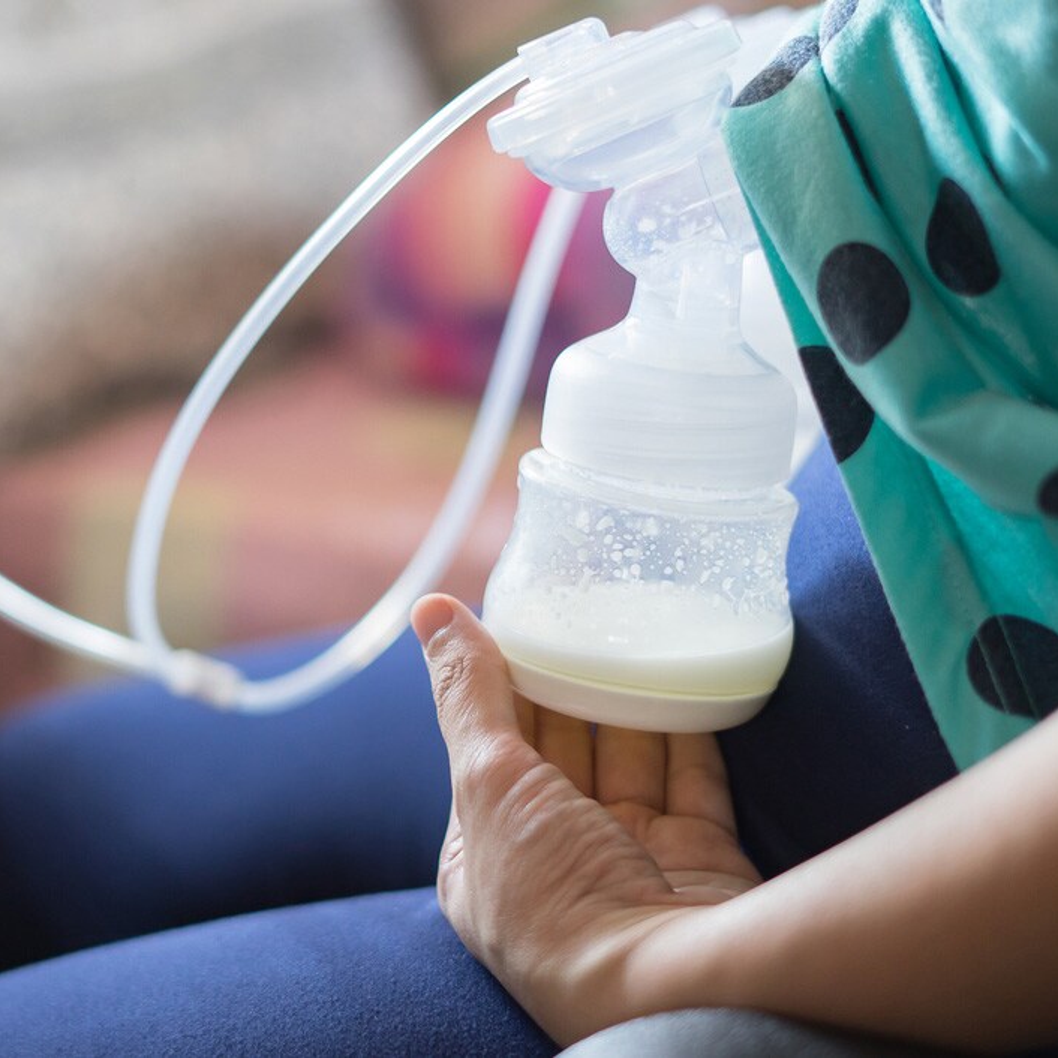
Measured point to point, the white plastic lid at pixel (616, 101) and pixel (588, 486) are 0.090 m apart.
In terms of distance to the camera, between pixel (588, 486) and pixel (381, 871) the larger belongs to pixel (381, 871).
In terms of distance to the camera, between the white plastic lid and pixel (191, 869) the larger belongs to pixel (191, 869).
